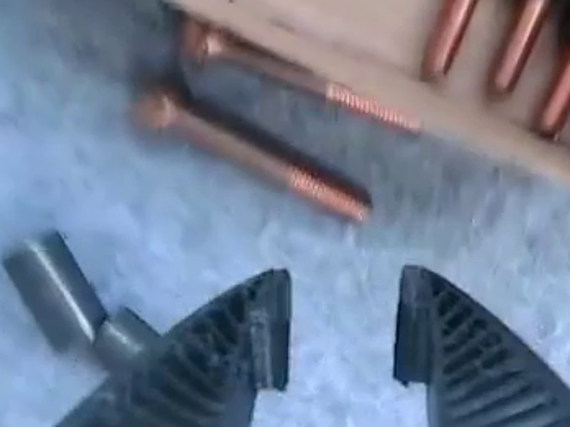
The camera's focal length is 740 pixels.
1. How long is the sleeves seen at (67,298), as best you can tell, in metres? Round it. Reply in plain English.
The longest side of the sleeves seen at (67,298) is approximately 0.04 m.
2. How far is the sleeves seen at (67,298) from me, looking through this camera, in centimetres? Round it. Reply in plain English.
The distance between the lens and the sleeves seen at (67,298) is 22 cm.
